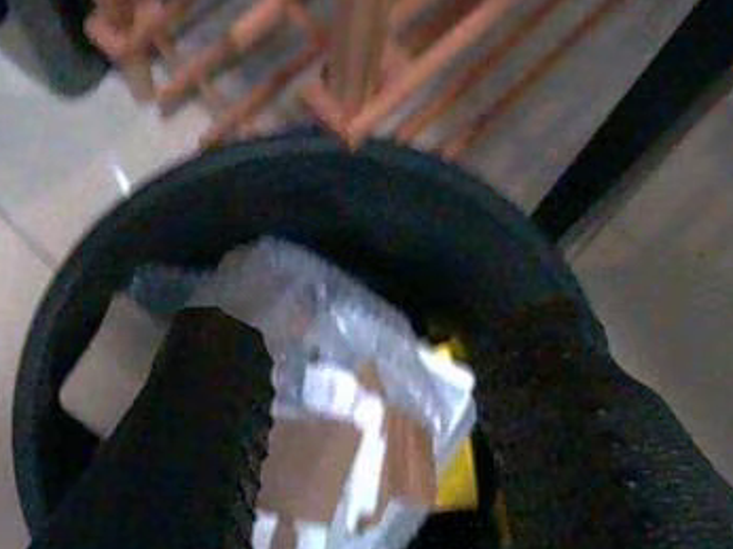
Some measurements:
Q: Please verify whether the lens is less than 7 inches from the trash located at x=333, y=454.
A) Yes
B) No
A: B)
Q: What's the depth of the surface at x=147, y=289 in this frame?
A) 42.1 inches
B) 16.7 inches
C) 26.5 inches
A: B)
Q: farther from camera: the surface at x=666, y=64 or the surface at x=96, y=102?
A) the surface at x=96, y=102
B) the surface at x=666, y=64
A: A)
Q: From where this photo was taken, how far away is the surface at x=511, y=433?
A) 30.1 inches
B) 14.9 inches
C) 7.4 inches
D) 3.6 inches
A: D)
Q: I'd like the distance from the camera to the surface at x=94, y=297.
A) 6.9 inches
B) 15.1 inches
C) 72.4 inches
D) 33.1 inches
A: B)
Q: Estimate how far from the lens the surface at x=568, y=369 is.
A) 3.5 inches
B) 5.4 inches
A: A)
